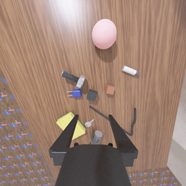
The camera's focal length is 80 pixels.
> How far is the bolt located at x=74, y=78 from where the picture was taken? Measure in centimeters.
22.2 cm.
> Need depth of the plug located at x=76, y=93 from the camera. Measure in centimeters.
24.4 cm.
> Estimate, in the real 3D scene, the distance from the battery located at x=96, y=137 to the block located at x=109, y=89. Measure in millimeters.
172 mm.
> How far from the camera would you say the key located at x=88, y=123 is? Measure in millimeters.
295 mm.
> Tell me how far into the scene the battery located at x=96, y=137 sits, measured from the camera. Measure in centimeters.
27.9 cm.
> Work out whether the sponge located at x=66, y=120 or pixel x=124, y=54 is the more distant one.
The sponge located at x=66, y=120.
